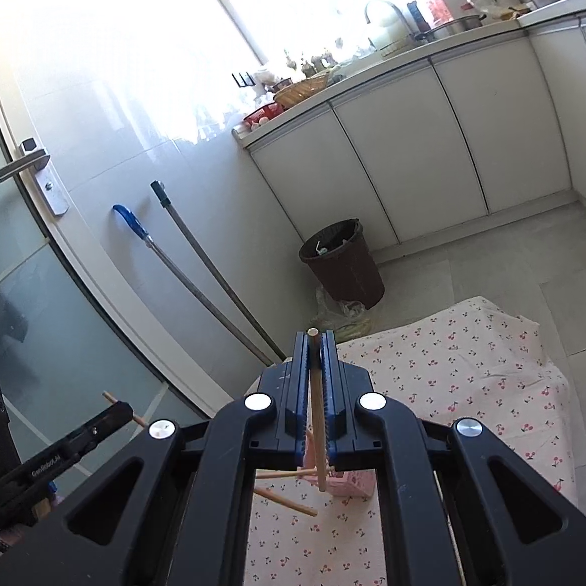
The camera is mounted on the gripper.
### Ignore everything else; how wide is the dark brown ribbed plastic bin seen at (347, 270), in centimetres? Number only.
21.7

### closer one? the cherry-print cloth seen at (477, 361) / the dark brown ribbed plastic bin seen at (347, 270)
cherry-print cloth

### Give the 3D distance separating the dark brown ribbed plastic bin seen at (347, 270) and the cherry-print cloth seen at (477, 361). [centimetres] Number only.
67.8

